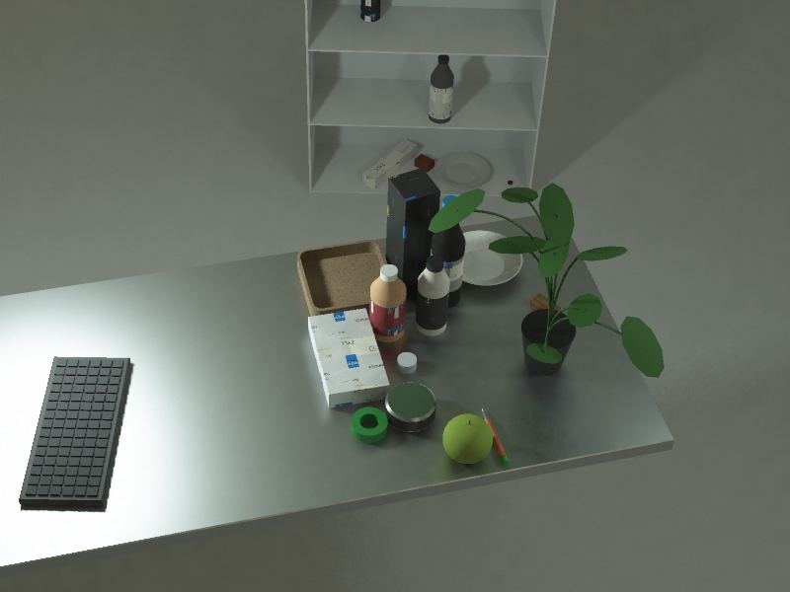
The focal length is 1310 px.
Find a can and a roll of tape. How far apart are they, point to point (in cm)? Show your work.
Can: at (410, 407), depth ~ 216.4 cm
Roll of tape: at (369, 416), depth ~ 217.8 cm
Offset in the image plane ~ 6.9 cm
Depth offset = 217.8 - 216.4 = 1.4 cm
Straight-line distance = sqrt(offset in the image plane**2 + depth offset**2) = sqrt(6.9**2 + 1.4**2) = 7.0 cm
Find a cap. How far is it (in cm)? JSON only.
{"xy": [407, 362], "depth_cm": 225.3}
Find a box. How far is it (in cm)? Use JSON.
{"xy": [410, 222], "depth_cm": 229.4}
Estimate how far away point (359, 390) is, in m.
2.186
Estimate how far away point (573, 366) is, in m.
2.283
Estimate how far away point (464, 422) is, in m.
2.093
